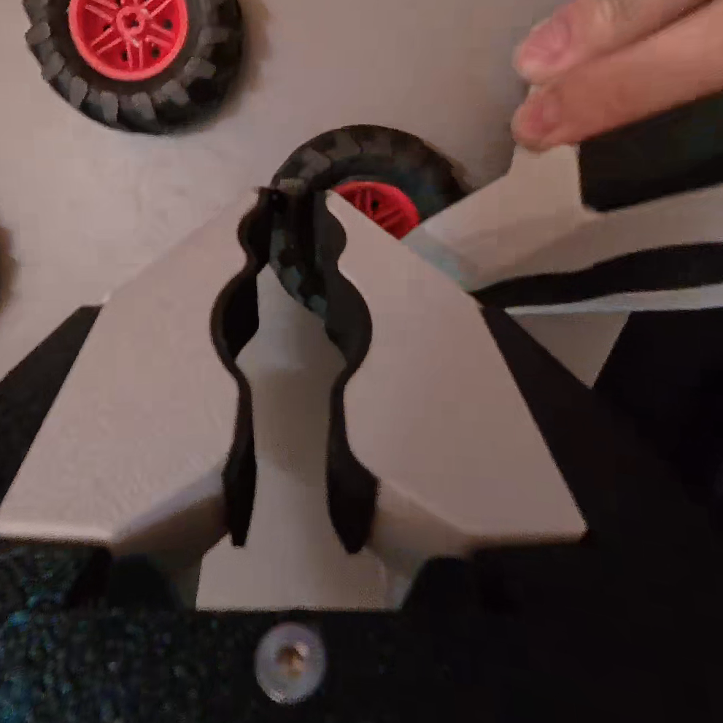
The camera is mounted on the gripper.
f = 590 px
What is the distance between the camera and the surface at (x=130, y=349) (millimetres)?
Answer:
85
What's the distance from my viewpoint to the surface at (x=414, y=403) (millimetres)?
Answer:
83
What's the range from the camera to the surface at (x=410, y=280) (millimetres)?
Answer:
104
